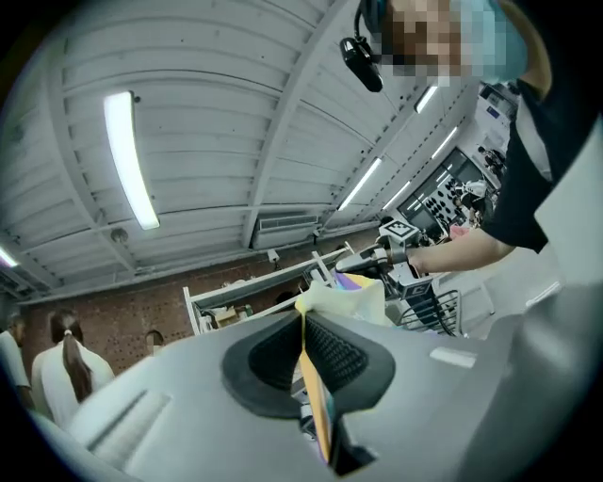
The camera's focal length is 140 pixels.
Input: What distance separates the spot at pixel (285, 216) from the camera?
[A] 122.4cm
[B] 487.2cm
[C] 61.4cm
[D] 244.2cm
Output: D
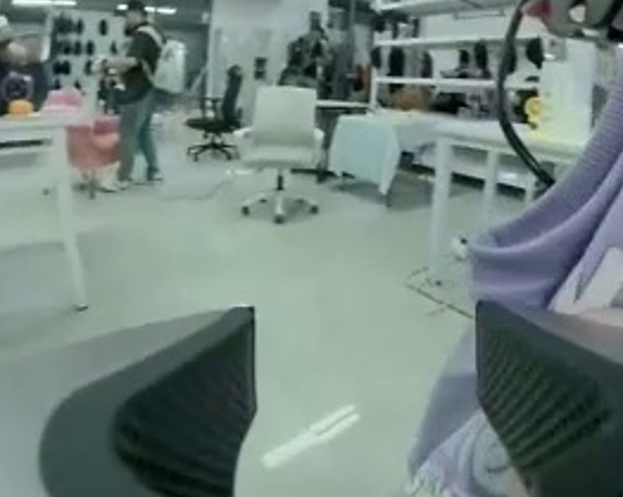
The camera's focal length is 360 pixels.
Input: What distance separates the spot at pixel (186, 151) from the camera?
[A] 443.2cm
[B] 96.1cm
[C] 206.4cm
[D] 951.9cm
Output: A
